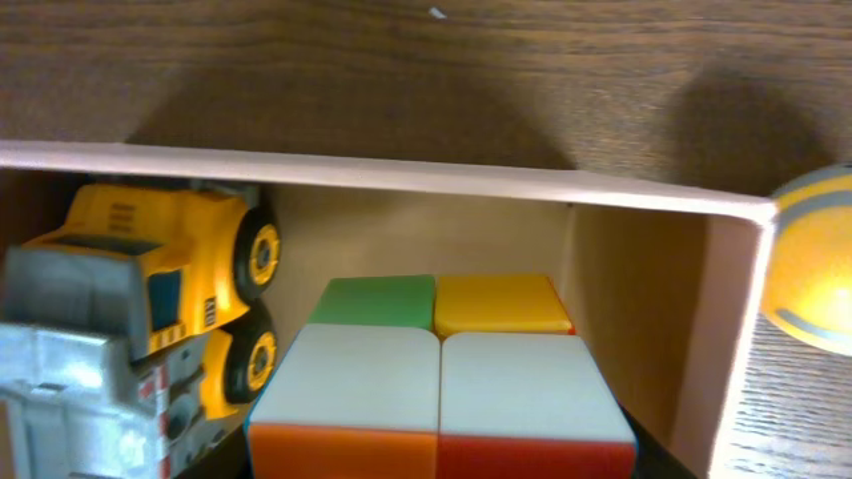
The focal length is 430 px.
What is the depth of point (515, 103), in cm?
16.0
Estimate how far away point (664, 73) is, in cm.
15.4
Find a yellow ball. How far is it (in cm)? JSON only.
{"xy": [806, 305], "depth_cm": 12.1}
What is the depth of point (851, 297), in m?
0.114
